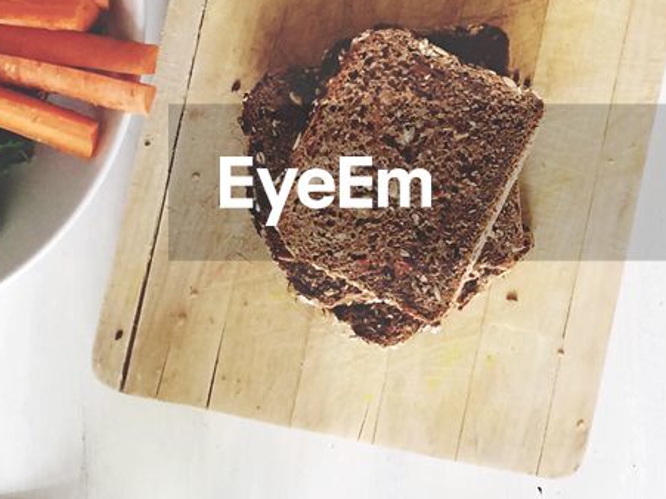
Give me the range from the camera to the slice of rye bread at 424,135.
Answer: ~23.4 inches
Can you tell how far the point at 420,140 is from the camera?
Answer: ~23.4 inches
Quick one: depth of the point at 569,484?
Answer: ~24.8 inches
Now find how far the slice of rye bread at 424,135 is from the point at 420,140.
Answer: ~0.1 inches
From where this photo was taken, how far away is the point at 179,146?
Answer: ~24.1 inches
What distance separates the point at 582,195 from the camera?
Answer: ~24.3 inches
